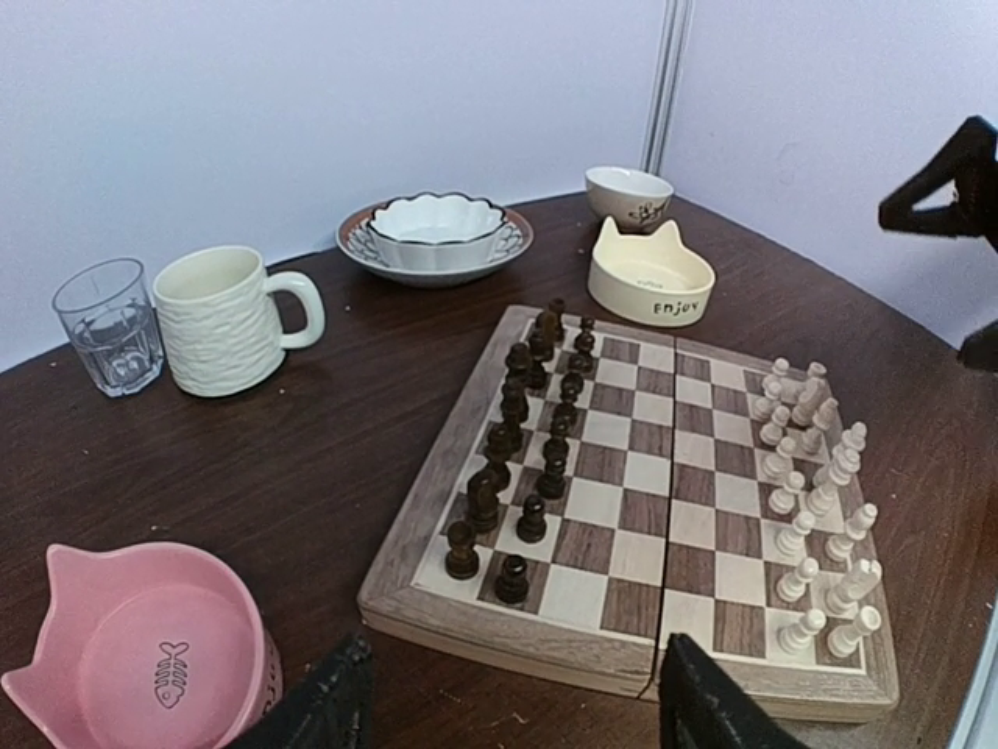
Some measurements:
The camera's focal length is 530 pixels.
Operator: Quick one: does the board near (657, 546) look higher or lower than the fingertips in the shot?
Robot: The board near (657, 546) is higher in the shot.
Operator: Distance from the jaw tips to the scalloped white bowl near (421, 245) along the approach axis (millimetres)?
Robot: Around 406 millimetres forward.
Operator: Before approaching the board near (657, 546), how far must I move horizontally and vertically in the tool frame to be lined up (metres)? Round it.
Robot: You'd move 0.07 metres right and 0.10 metres down.
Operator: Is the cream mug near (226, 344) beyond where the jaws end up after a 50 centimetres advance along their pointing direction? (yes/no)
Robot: No.
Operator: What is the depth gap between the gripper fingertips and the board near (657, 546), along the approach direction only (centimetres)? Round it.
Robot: 15 centimetres from the fingertips.
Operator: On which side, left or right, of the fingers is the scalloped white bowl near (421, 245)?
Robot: left
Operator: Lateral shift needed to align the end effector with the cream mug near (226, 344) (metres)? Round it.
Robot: It comes to 0.21 metres left.
